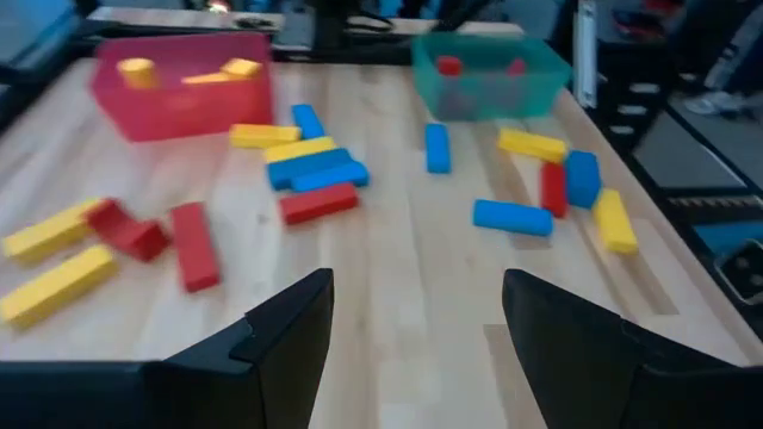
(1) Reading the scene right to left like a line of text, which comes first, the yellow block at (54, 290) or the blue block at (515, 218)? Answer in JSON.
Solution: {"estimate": "the blue block"}
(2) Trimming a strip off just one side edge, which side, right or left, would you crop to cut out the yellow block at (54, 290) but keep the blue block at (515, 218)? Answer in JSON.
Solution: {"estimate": "left"}
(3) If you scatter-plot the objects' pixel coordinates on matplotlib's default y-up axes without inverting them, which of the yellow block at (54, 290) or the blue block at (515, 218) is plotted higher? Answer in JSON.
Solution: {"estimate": "the yellow block"}
